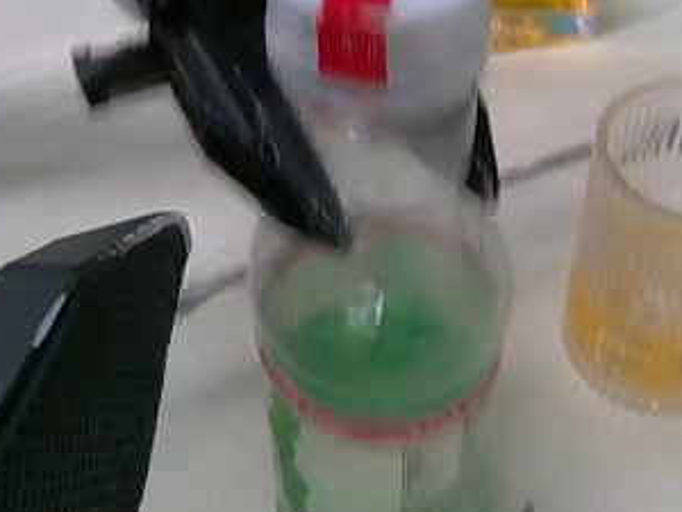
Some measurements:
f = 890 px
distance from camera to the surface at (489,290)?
The depth is 0.192m.

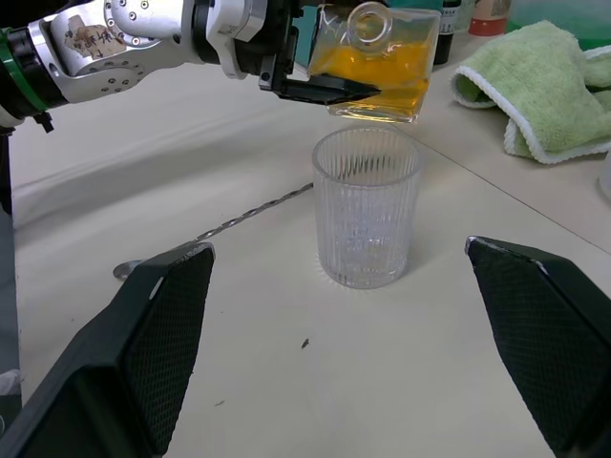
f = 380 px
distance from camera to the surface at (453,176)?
The depth is 0.356m.

